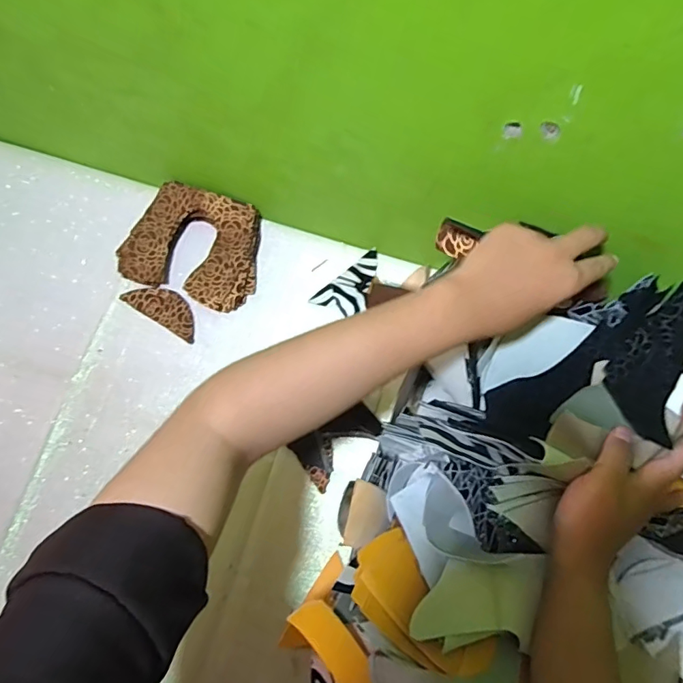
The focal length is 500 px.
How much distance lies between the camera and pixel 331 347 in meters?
0.34

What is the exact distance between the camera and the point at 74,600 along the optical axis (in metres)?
0.24

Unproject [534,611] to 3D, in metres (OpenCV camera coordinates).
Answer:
(0.145, 0.203, 0.375)

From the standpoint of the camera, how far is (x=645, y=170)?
0.36 meters

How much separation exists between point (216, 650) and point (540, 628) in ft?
1.06

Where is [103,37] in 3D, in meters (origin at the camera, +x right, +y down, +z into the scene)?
(-0.205, -0.261, 0.428)

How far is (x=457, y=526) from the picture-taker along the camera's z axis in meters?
0.41

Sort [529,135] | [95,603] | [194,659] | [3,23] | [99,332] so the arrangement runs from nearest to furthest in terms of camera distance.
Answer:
[95,603] < [529,135] < [3,23] < [194,659] < [99,332]

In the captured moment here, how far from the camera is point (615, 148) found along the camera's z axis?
345 millimetres

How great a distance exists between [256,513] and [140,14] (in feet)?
1.55

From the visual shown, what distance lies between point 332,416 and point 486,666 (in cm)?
21.5

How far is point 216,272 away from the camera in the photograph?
1.975ft

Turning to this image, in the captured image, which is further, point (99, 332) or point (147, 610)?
point (99, 332)

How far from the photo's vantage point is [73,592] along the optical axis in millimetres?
239

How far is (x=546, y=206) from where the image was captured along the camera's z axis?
0.44 m

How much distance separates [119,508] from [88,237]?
483 millimetres

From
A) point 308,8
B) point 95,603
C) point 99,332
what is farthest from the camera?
point 99,332

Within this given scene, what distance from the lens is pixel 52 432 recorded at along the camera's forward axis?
0.57 metres

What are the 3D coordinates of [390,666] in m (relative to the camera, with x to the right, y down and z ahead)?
(0.038, 0.248, 0.380)

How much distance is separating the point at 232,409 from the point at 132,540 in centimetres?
9.5

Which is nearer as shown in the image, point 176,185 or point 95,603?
point 95,603

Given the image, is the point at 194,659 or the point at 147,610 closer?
the point at 147,610

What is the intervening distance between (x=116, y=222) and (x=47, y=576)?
0.50 metres
